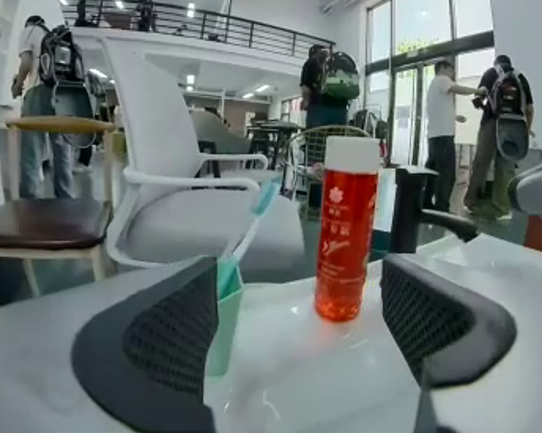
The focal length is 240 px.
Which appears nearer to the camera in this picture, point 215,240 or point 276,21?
point 215,240

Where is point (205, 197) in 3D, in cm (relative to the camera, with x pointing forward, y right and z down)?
(83.7, -22.9, -6.0)

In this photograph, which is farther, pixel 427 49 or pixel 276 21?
pixel 276 21

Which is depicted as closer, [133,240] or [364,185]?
[364,185]

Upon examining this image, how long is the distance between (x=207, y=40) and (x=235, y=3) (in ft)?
3.95

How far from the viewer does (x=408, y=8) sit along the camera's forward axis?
3.27m

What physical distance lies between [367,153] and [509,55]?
13.696 ft

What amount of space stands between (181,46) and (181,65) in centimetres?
58.8

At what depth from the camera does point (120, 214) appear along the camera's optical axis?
52.0cm

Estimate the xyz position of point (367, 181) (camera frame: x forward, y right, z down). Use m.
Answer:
(0.219, 0.094, -0.031)

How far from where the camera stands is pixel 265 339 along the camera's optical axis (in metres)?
0.26

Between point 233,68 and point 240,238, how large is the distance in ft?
18.33

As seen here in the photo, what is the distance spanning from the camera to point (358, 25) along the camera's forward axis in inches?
169.77

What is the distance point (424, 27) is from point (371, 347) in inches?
222.07

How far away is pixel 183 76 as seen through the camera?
5.23 metres

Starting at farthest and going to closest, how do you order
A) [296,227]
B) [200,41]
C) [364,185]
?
[200,41]
[296,227]
[364,185]

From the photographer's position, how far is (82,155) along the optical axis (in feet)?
9.07

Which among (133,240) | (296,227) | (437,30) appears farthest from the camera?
(437,30)

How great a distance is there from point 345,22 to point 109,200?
677.3 cm

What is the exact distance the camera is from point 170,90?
2.412 ft

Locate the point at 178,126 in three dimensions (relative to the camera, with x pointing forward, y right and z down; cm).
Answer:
(74.6, -31.9, -28.7)

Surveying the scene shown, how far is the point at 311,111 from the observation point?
1.69 m

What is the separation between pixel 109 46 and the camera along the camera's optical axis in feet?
1.32
